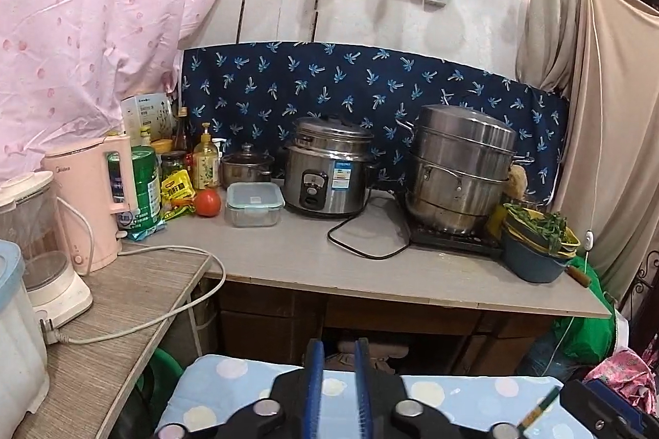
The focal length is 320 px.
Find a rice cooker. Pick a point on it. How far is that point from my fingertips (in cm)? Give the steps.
Where the fingertips would meet: at (338, 347), depth ≈ 13.1 cm
Rice cooker: at (330, 163), depth ≈ 78.9 cm
Ahead = object depth − fingertip depth = 78.9 − 13.1 = 65.8 cm
Right of the fingertips ≈ -2.1 cm
Down from the fingertips ≈ -29.9 cm
Straight-line distance = √(ahead² + right² + down²) = √(65.8² + (-2.1)² + (-29.9)²) = 72.3 cm
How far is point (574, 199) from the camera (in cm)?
91.3
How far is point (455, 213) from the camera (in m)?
0.767
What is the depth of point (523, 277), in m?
0.748
